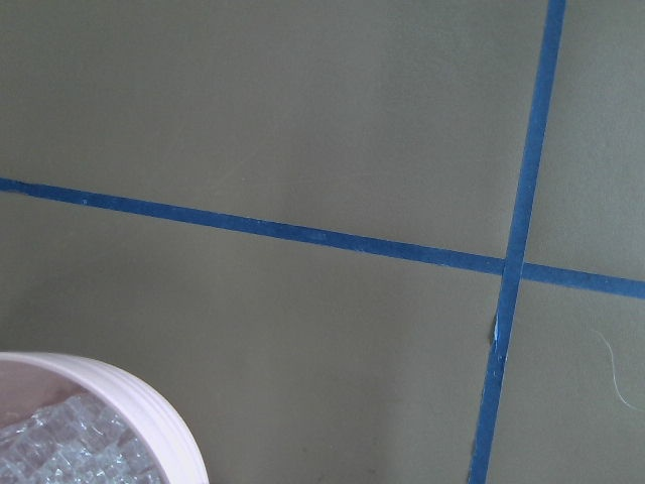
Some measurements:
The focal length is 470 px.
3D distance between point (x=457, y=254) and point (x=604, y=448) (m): 0.141
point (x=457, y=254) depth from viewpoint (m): 0.288
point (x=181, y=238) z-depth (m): 0.316
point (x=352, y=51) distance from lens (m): 0.302
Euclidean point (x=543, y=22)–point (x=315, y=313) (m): 0.229
